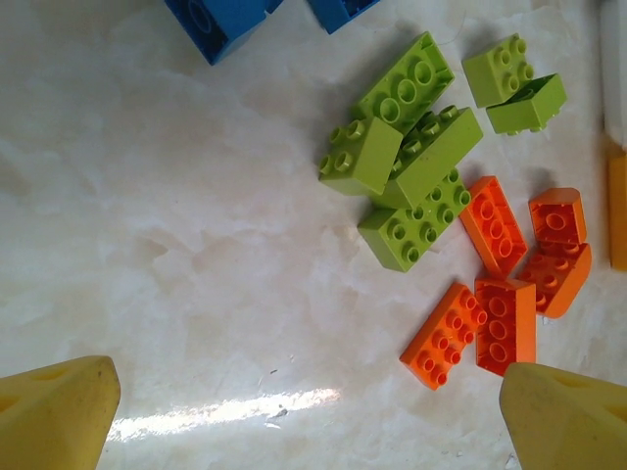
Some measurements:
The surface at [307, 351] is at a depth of 208 millimetres.
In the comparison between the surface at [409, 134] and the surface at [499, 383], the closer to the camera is the surface at [409, 134].
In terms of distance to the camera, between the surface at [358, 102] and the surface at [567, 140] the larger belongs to the surface at [567, 140].
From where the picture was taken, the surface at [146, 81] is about 161 millimetres away.
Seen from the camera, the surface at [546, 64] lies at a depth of 277 millimetres.
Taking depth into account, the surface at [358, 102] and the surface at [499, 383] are 231 millimetres apart.
